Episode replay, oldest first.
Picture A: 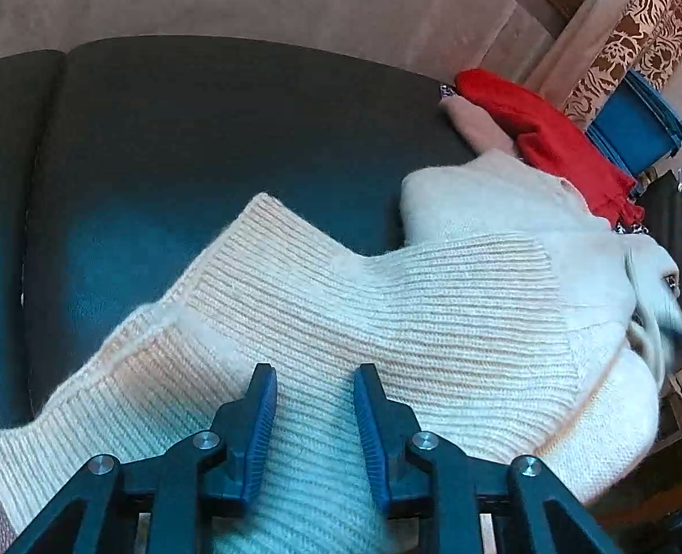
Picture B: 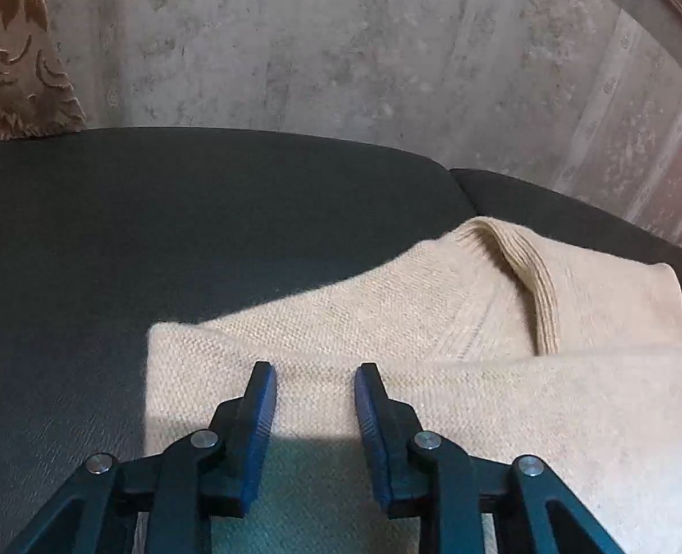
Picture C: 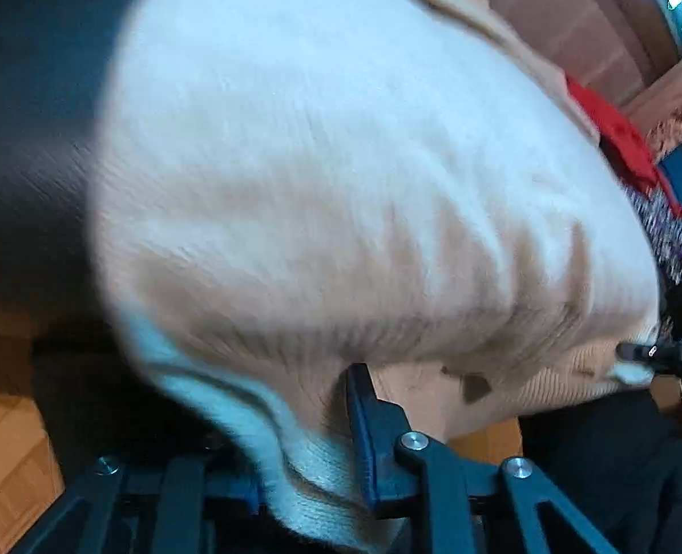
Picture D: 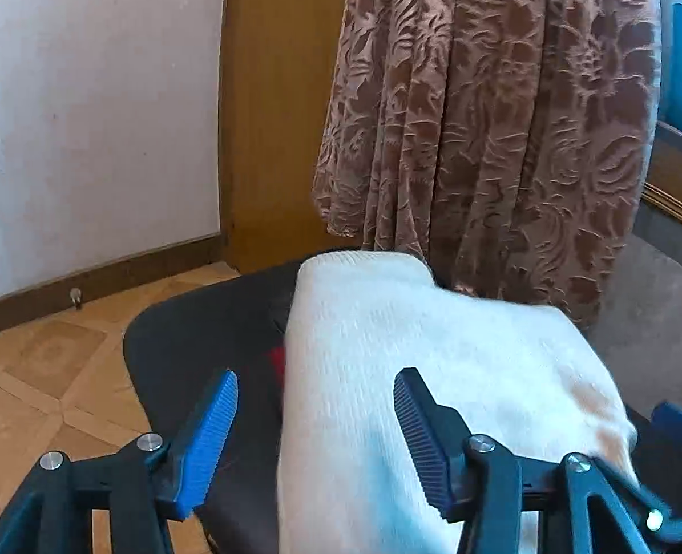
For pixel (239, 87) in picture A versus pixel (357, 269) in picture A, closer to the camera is pixel (357, 269) in picture A.
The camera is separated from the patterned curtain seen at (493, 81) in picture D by 333 millimetres.
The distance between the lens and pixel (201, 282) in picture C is 60 millimetres.
